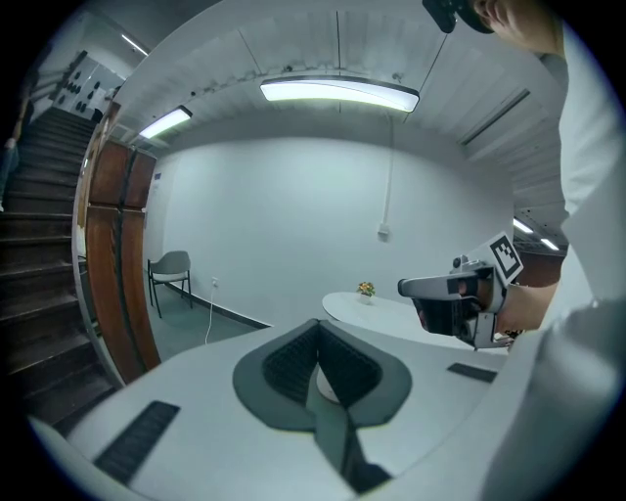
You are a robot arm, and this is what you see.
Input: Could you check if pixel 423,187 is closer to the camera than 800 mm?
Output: no
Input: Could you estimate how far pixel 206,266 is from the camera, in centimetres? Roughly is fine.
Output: I'd estimate 158 cm.
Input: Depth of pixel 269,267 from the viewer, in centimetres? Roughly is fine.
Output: That's 147 cm.
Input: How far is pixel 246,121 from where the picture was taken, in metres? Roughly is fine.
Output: Depth: 1.48 m.
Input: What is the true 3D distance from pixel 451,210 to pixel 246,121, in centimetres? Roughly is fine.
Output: 268 cm or so.
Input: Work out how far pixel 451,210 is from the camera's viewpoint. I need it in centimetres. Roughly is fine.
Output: It's 121 cm away.
